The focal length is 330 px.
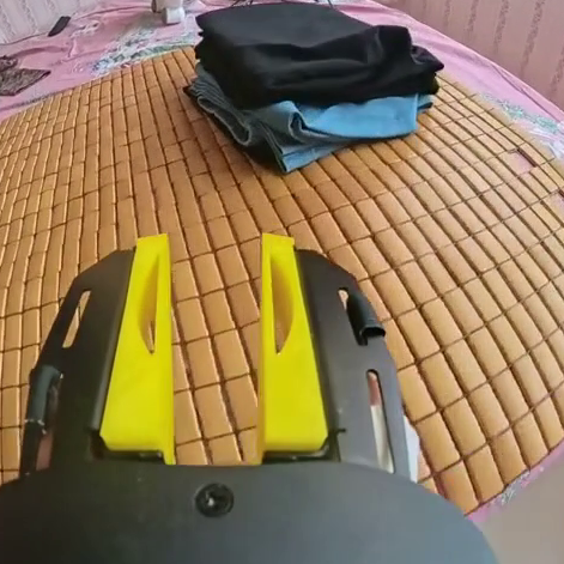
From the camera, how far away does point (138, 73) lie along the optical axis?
502 millimetres

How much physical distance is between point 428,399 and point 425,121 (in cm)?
33.0

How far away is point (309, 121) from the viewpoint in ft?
1.004

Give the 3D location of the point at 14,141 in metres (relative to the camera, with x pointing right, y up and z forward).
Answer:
(-0.465, 0.239, 0.430)

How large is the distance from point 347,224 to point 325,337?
0.235m

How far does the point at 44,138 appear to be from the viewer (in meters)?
0.424

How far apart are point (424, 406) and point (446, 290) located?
0.096m

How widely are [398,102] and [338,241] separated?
0.656 ft

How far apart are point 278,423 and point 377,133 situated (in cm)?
35.3

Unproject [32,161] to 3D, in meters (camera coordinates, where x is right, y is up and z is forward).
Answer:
(-0.375, 0.178, 0.393)

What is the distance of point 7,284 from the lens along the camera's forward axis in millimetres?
282

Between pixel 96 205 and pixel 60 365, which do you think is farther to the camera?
pixel 96 205

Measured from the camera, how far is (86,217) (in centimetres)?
32.6

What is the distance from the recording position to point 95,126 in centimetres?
42.2

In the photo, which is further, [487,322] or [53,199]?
[53,199]

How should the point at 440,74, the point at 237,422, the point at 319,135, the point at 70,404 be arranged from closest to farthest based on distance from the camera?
the point at 70,404, the point at 237,422, the point at 319,135, the point at 440,74

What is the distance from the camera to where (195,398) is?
0.762ft

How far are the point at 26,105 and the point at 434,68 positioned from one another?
2.464 feet

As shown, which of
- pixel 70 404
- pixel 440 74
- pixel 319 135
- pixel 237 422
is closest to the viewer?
pixel 70 404

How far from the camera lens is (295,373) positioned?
2.95 inches

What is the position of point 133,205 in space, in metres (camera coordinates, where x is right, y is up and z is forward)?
(-0.160, 0.081, 0.332)

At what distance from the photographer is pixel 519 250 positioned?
0.281 m

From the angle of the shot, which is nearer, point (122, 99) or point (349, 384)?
point (349, 384)
